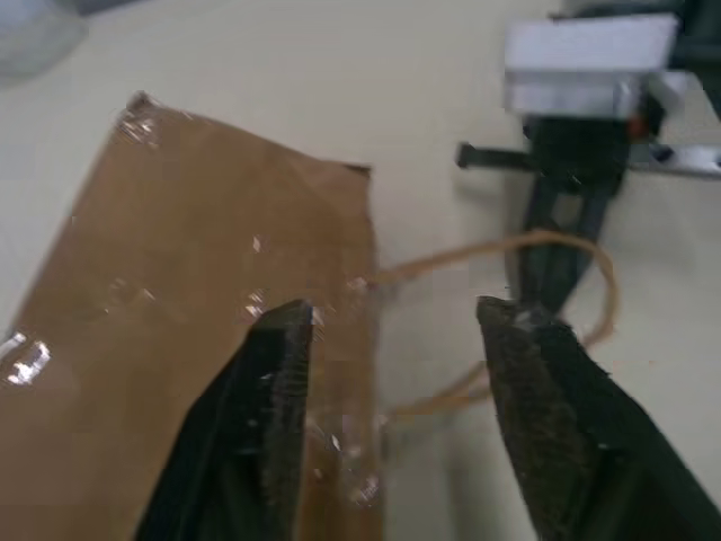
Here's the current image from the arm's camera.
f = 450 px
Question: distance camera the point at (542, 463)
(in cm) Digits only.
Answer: 6.9

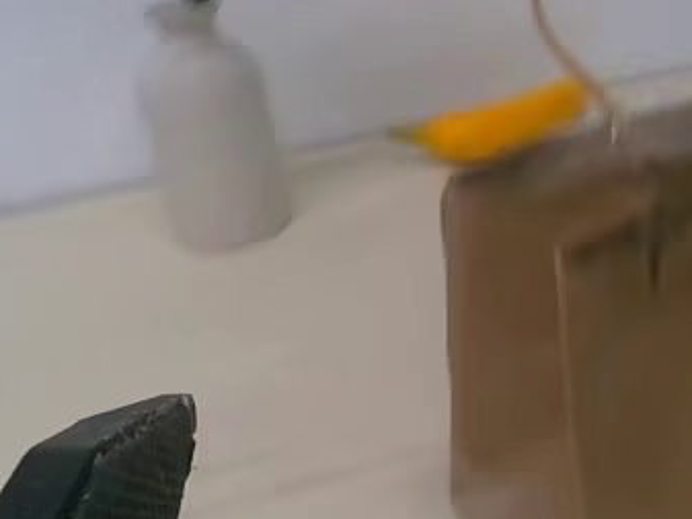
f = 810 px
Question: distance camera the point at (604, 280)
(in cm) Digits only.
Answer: 16.0

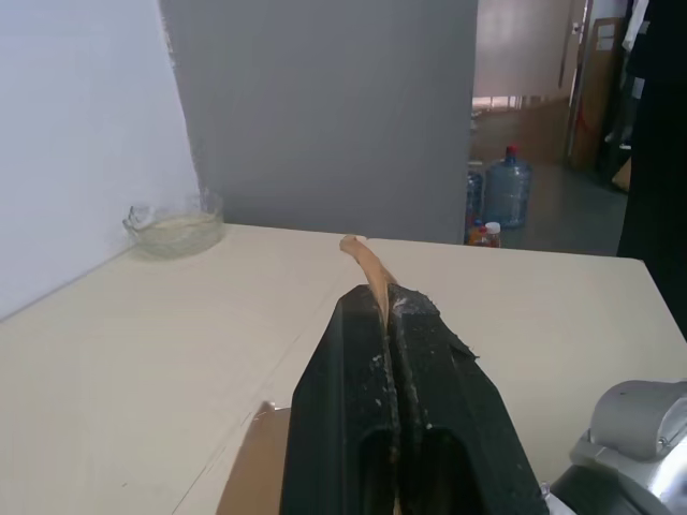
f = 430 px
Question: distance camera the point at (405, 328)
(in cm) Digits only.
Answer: 7.2

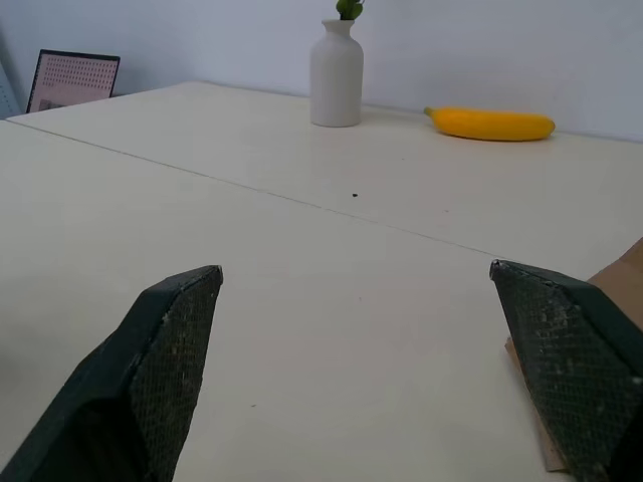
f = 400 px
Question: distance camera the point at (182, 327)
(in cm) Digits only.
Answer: 7.5

